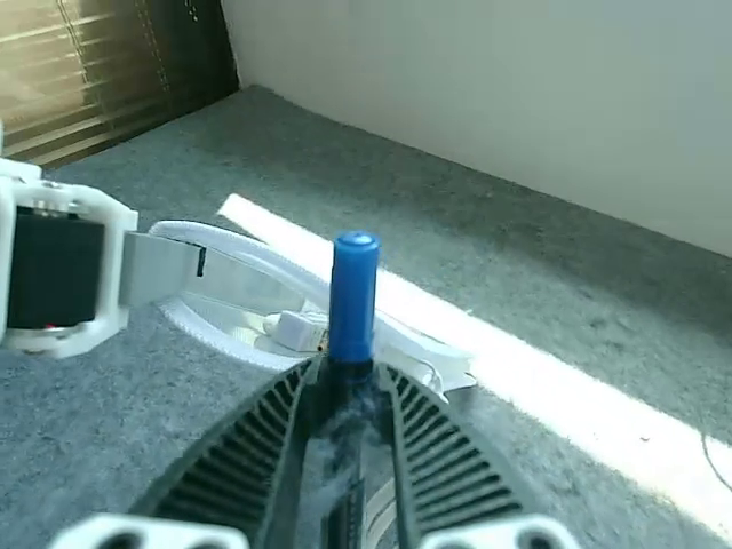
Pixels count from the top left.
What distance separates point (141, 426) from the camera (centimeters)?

34.9 cm

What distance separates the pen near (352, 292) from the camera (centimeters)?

11.2 cm

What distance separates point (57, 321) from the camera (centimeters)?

14.9 cm

